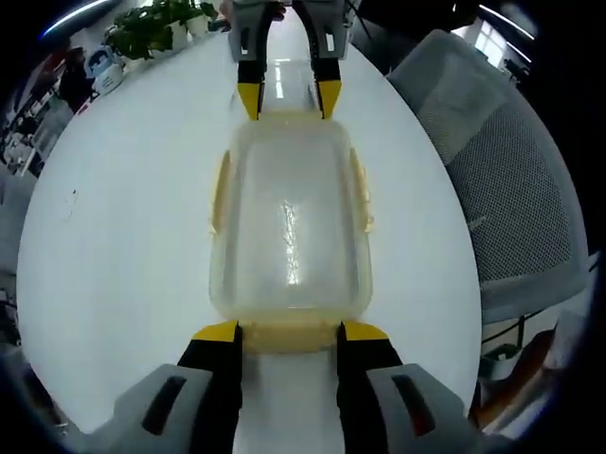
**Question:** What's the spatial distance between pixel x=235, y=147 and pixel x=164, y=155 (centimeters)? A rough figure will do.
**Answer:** Approximately 11 centimeters.

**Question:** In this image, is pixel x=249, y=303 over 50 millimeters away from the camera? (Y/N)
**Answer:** Y.

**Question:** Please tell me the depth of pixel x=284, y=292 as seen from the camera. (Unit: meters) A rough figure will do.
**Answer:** Approximately 0.12 meters.

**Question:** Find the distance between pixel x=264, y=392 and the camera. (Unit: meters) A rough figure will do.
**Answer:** Approximately 0.12 meters.

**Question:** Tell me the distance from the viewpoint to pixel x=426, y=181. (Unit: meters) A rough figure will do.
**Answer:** Approximately 0.19 meters.

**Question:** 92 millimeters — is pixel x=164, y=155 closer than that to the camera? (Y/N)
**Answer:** N.

